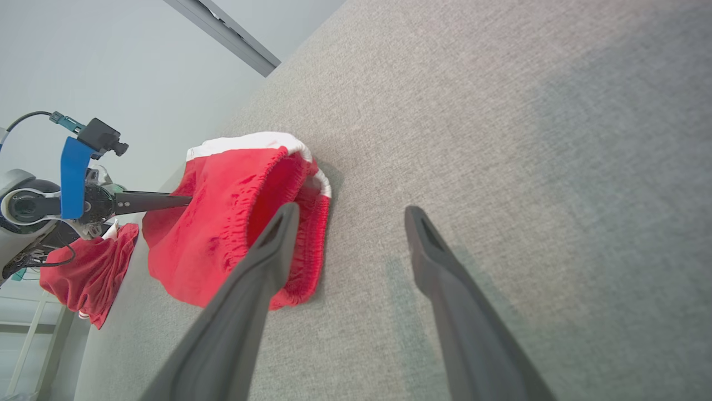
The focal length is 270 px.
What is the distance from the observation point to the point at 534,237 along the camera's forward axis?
0.395ft

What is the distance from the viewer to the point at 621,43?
123 millimetres

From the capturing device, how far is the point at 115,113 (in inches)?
27.90

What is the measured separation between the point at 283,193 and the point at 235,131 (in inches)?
9.02

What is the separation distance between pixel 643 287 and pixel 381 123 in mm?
158

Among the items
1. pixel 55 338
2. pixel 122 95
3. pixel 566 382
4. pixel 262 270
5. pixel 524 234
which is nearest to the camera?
pixel 262 270

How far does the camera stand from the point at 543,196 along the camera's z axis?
12.3 cm

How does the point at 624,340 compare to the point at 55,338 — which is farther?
the point at 55,338

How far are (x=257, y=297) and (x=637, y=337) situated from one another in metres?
0.130

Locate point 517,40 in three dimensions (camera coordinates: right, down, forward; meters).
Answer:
(0.095, -0.093, 0.155)

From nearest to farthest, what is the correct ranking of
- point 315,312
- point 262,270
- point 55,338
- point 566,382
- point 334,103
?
point 262,270, point 566,382, point 315,312, point 334,103, point 55,338

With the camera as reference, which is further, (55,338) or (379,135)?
(55,338)

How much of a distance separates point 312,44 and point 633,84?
312 mm

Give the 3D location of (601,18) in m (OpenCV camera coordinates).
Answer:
(0.126, -0.092, 0.132)

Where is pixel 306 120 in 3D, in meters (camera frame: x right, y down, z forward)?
(-0.045, -0.073, 0.255)

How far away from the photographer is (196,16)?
0.561 meters

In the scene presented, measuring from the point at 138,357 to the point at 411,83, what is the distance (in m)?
0.420

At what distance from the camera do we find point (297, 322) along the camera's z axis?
0.183 m

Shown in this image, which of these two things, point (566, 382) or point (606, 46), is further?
point (606, 46)

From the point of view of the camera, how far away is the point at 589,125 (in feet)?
0.395

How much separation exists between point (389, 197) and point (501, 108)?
0.079 meters

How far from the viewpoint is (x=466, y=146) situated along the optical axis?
0.498ft

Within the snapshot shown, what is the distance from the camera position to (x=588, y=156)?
117 millimetres
